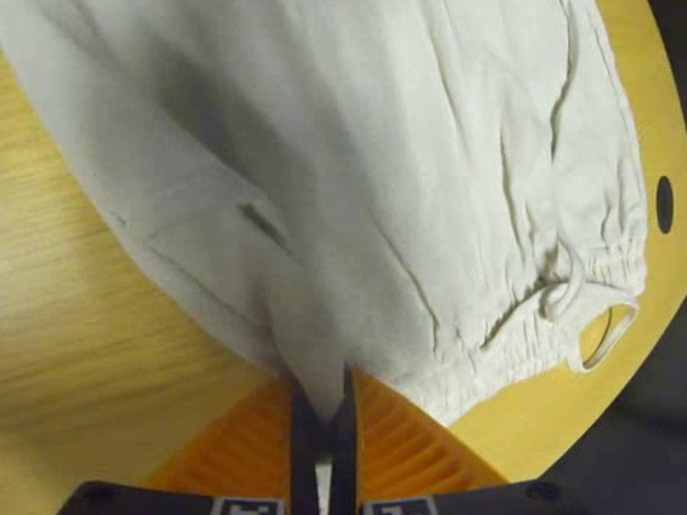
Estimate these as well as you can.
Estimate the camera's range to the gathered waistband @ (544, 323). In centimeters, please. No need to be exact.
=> Approximately 21 centimeters.
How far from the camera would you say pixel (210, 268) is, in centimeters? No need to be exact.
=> Approximately 12 centimeters.
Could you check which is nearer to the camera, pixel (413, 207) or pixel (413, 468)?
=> Pixel (413, 468).
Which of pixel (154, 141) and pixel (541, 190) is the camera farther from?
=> Pixel (541, 190).
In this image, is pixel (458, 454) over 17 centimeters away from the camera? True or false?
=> False.
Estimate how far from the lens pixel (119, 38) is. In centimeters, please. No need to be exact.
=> Approximately 10 centimeters.
